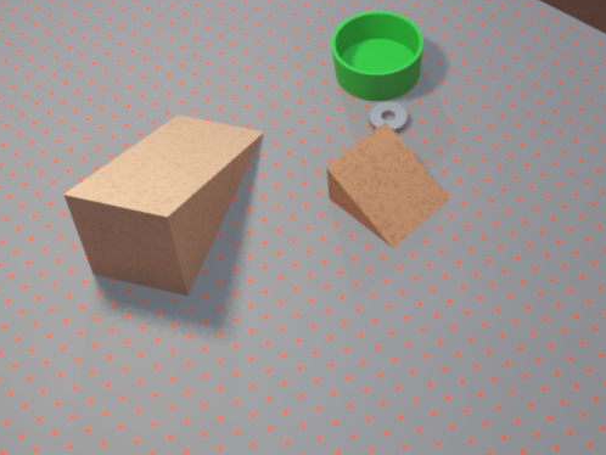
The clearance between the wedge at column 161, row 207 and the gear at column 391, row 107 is 3.8 inches.
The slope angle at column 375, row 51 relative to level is 0 deg.
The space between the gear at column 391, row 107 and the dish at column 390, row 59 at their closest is 0.3 inches.
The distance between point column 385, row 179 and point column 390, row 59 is 6.5 inches.
